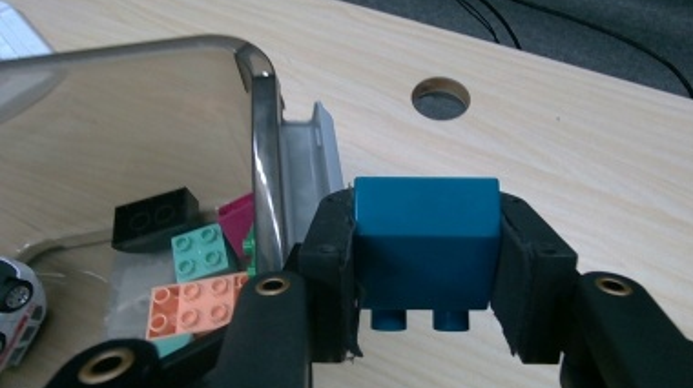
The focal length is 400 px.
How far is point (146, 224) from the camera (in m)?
0.25
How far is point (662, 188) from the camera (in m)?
0.29
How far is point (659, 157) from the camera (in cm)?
30.2
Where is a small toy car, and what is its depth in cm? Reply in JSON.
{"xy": [22, 296], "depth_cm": 22.1}
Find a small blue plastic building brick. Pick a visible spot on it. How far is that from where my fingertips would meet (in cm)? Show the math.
Where the fingertips would meet: pixel (417, 217), depth ≈ 11.2 cm
Small blue plastic building brick: pixel (203, 254), depth ≈ 24.3 cm
Forward = object depth - fingertip depth = 24.3 - 11.2 = 13.1 cm
Right of the fingertips ≈ -12.1 cm
Down from the fingertips ≈ 3.0 cm
Straight-line distance = sqrt(forward^2 + right^2 + down^2) = sqrt(13.1^2 + (-12.1)^2 + 3.0^2) = 18.1 cm
